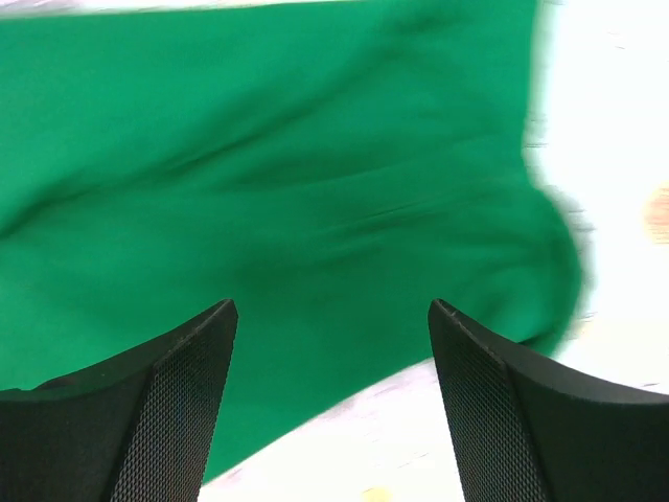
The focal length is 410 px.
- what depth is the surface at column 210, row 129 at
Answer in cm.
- 19.1 cm
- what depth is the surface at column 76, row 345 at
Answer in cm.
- 21.8 cm
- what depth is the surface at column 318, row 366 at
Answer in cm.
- 21.7 cm
